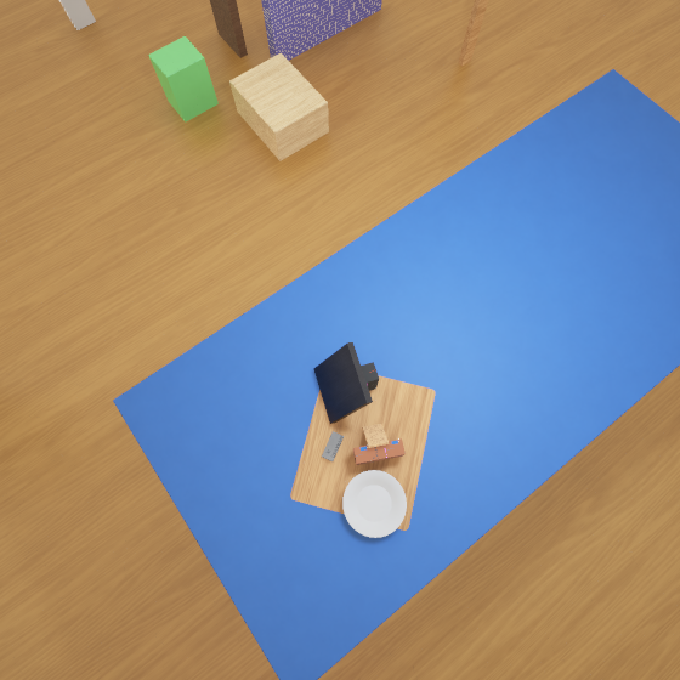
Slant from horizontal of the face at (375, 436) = 49 deg
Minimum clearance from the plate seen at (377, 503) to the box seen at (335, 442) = 6.0 centimetres
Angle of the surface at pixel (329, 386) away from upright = 35 deg
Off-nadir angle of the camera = 19 deg
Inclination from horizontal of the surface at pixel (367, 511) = 1 deg
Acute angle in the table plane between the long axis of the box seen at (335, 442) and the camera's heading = 25 deg
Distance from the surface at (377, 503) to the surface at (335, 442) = 16.3 centimetres
